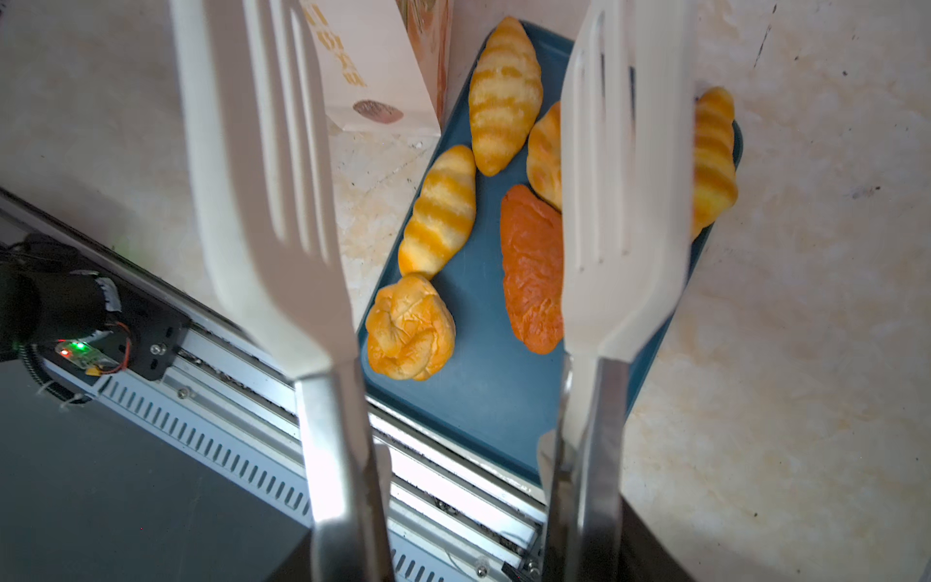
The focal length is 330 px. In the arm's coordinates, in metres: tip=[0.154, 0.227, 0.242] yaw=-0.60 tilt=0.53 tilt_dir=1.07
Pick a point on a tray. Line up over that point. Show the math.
Tray: at (489, 401)
Spot straight below the gripper: (480, 352)
Offset right in the picture ≈ 0.009 m
Offset up in the picture ≈ -0.045 m
Picture right, in the arm's axes = (cos(yaw), sin(yaw)) = (cos(-0.60), sin(-0.60)) = (0.825, -0.565)
Picture up, in the arm's axes = (-sin(yaw), cos(yaw)) = (0.565, 0.825)
Move = offset right × picture right + offset up × picture up = 0.009 × (0.825, -0.565) + (-0.045) × (0.565, 0.825) = (-0.018, -0.042) m
Target = tip + move = (0.154, 0.227) + (-0.018, -0.042) = (0.136, 0.185) m
Length of the move = √((-0.018)² + (-0.042)²) = 0.046 m
Lined up before moving (within 0.02 m)? 0.046 ≥ 0.02, so no
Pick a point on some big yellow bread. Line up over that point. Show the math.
Big yellow bread: at (505, 88)
Spot straight below the gripper: (480, 352)
Offset right in the picture ≈ 0.023 m
Offset up in the picture ≈ 0.221 m
Picture right, in the arm's axes = (cos(yaw), sin(yaw)) = (cos(-0.60), sin(-0.60)) = (0.825, -0.565)
Picture up, in the arm's axes = (-sin(yaw), cos(yaw)) = (0.565, 0.825)
Move = offset right × picture right + offset up × picture up = 0.023 × (0.825, -0.565) + 0.221 × (0.565, 0.825) = (0.144, 0.169) m
Target = tip + move = (0.154, 0.227) + (0.144, 0.169) = (0.298, 0.396) m
Length of the move = √(0.144² + 0.169²) = 0.222 m
Lined up before moving (within 0.02 m)? 0.222 ≥ 0.02, so no
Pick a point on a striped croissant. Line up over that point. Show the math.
Striped croissant: at (715, 174)
Spot straight below the gripper: (480, 352)
Offset right in the picture ≈ 0.195 m
Offset up in the picture ≈ 0.144 m
Picture right, in the arm's axes = (cos(yaw), sin(yaw)) = (cos(-0.60), sin(-0.60)) = (0.825, -0.565)
Picture up, in the arm's axes = (-sin(yaw), cos(yaw)) = (0.565, 0.825)
Move = offset right × picture right + offset up × picture up = 0.195 × (0.825, -0.565) + 0.144 × (0.565, 0.825) = (0.242, 0.009) m
Target = tip + move = (0.154, 0.227) + (0.242, 0.009) = (0.396, 0.236) m
Length of the move = √(0.242² + 0.009²) = 0.242 m
Lined up before moving (within 0.02 m)? 0.242 ≥ 0.02, so no
